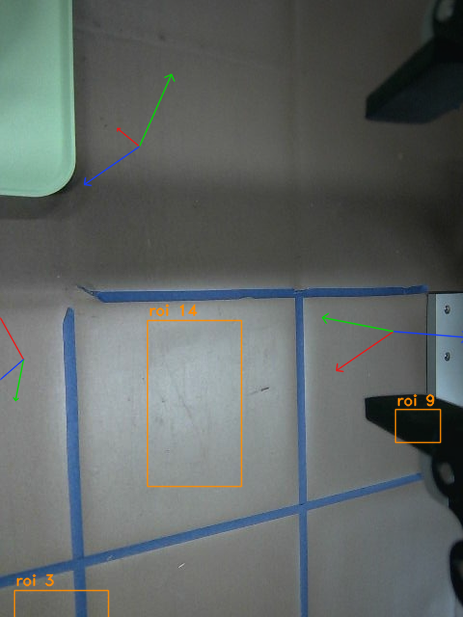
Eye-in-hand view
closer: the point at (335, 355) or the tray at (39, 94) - The tray at (39, 94)
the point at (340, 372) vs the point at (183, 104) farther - The point at (340, 372)
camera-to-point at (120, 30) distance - 40.7 cm
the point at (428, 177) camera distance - 56.1 cm
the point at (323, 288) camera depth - 49.8 cm
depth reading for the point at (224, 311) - 45.1 cm
